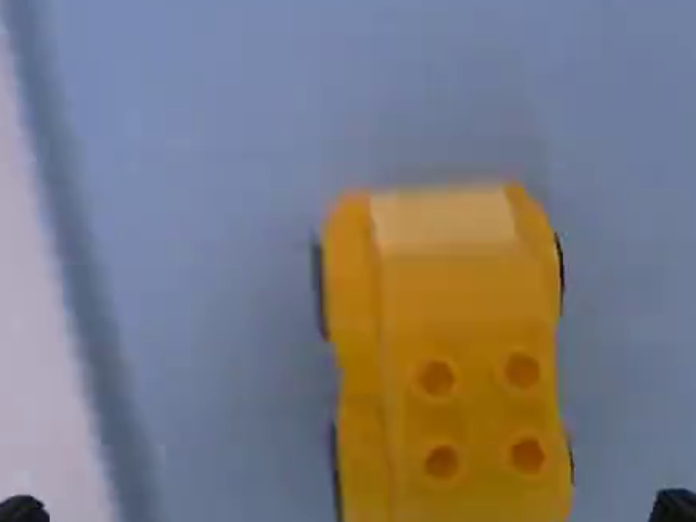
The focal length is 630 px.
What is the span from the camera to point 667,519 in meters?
0.086

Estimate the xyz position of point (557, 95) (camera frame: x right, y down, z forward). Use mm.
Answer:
(60, -47, 183)

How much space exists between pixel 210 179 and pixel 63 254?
50 millimetres

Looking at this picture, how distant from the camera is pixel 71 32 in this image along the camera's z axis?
0.182 metres

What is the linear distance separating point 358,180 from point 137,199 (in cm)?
6.3

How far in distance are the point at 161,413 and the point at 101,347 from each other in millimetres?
27

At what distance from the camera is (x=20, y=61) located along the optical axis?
186 millimetres

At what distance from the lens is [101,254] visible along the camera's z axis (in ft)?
0.602

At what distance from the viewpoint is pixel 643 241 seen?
0.183m

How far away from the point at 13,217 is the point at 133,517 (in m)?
0.097

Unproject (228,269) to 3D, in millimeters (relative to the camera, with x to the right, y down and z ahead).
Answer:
(-34, 2, 180)

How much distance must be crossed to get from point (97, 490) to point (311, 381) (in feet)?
0.243

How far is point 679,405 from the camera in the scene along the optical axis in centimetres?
18.3

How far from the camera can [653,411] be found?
0.599 ft

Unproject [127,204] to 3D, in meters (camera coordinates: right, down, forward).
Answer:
(-0.063, -0.016, 0.180)

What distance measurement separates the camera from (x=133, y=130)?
0.592 feet

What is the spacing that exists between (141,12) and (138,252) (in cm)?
6.8

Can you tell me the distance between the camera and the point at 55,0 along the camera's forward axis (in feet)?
0.604
